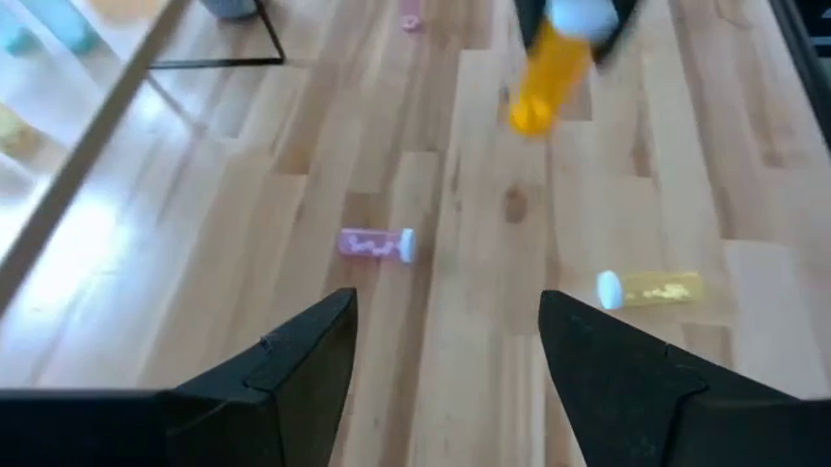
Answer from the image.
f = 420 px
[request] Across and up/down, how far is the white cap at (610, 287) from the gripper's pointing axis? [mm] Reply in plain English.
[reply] The sideways and vertical offset from the gripper's axis to the white cap at (610, 287) is 128 mm right and 81 mm down.
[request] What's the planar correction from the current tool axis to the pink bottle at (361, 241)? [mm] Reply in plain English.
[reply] In gripper coordinates, pointing the fingers straight at the pink bottle at (361, 241) calls for a shift of 59 mm left and 70 mm down.
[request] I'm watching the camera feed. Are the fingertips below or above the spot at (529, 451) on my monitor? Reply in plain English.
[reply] In the image, the fingertips are above the spot at (529, 451).
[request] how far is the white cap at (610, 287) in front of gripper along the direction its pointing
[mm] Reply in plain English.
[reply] The along-axis distance from the fingertips to the white cap at (610, 287) works out to 175 mm.
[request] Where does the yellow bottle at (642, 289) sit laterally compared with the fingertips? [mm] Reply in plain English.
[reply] Centering the tool tip on the yellow bottle at (642, 289) calls for a sideways translation of 156 mm right.
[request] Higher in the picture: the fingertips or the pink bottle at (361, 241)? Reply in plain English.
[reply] In the picture, the pink bottle at (361, 241) appears higher than the fingertips.
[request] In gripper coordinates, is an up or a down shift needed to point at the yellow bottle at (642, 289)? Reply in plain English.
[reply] In the end effector's frame, the vertical direction toward the yellow bottle at (642, 289) is down.
